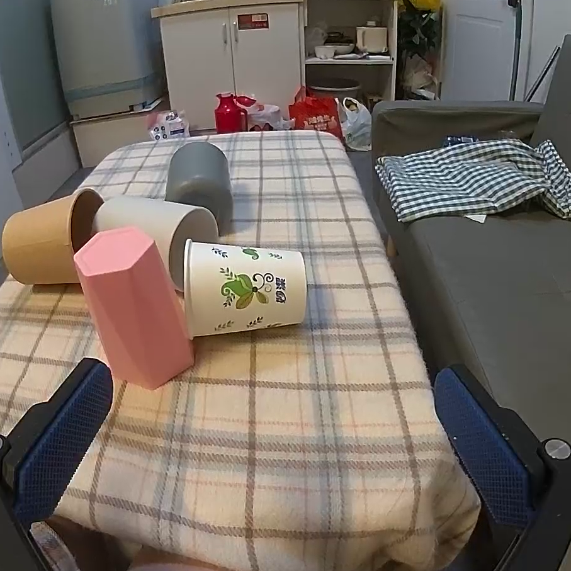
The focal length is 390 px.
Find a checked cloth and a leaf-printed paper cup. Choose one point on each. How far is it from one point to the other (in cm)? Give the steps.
Checked cloth: at (483, 176), depth ≈ 81.4 cm
Leaf-printed paper cup: at (235, 287), depth ≈ 24.7 cm
Offset in the image plane ≈ 55.2 cm
Depth offset = 81.4 - 24.7 = 56.7 cm
Distance = √(offset in the image plane² + depth offset²) = √(55.2² + 56.7²) = 79.1 cm
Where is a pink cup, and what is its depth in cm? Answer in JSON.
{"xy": [136, 313], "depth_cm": 21.3}
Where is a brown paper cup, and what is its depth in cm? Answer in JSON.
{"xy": [42, 239], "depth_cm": 28.6}
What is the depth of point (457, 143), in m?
0.960
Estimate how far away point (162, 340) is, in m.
0.234
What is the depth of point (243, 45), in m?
1.694
